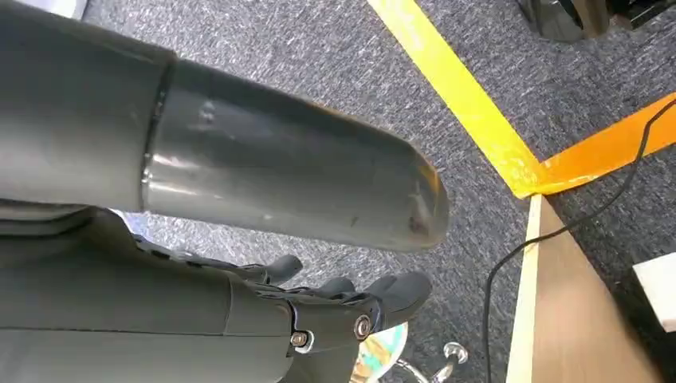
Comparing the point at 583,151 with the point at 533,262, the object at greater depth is the point at 583,151.
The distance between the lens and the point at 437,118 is 24.7 inches.
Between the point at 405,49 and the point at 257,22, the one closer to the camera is the point at 405,49.
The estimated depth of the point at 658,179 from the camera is 19.5 inches.
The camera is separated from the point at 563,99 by 20.6 inches.
